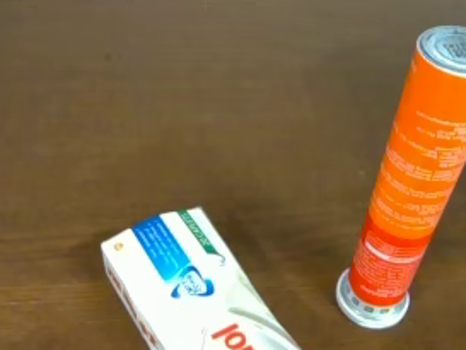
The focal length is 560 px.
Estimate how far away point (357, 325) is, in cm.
25.8
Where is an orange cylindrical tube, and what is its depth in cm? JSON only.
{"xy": [461, 60], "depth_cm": 16.0}
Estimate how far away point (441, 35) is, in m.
0.17
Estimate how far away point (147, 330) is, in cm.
22.2
